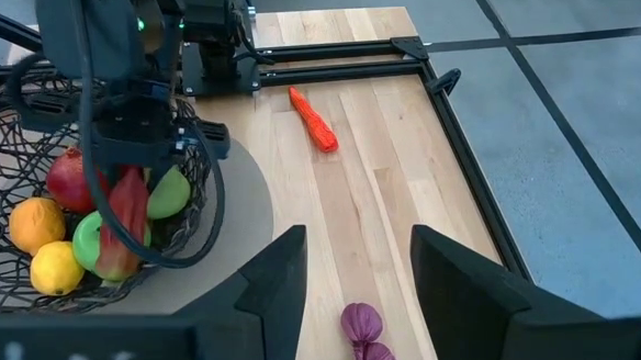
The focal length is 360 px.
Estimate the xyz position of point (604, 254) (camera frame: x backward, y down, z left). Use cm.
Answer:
(-143.3, 30.7, -117.6)

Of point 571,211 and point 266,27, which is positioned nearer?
point 266,27

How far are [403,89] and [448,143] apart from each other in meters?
0.132

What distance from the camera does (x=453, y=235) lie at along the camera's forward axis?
0.523 metres

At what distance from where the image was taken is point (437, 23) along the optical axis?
6.810 feet

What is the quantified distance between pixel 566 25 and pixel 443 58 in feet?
3.129

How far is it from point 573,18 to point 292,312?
2.899 m

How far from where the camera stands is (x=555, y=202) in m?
1.535

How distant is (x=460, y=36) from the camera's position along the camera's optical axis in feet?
6.697

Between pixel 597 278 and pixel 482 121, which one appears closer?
pixel 597 278

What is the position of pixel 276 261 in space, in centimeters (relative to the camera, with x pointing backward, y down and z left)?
(-7.9, 1.8, 1.0)

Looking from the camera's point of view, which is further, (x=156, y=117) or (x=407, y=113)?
(x=407, y=113)

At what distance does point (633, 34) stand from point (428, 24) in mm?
1354

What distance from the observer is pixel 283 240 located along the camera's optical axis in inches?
3.64

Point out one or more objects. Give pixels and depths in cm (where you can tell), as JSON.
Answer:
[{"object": "orange-red chili", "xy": [314, 119], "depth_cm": 57.2}, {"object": "pepper", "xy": [124, 222]}]

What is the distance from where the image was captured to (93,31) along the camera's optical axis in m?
0.243

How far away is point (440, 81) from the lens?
2.058 ft

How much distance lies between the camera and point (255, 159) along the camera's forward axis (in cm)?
54.8
